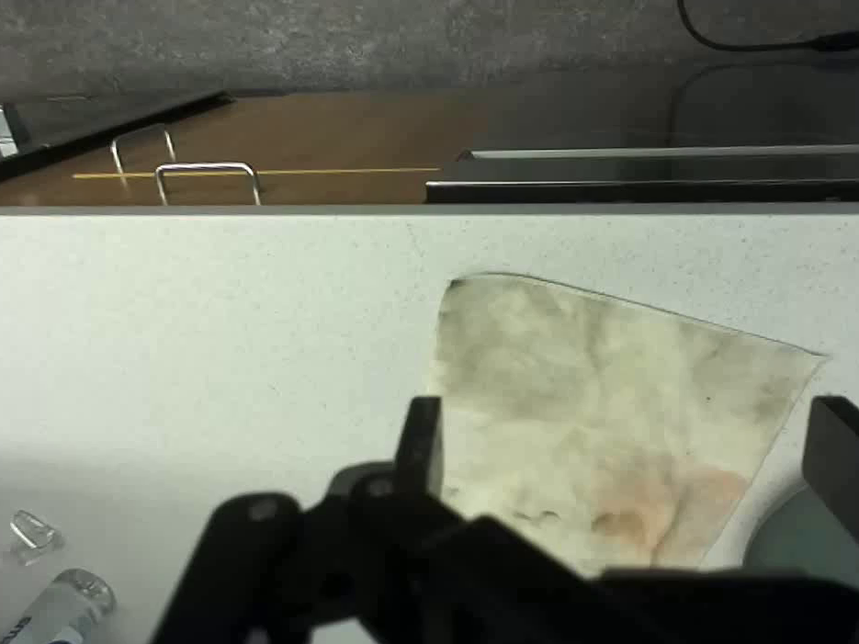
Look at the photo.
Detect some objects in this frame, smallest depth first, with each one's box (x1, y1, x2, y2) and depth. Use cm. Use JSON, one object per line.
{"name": "stained beige cloth", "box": [430, 275, 821, 575], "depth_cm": 56.9}
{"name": "small clear plastic object", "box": [10, 510, 64, 567], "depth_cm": 77.4}

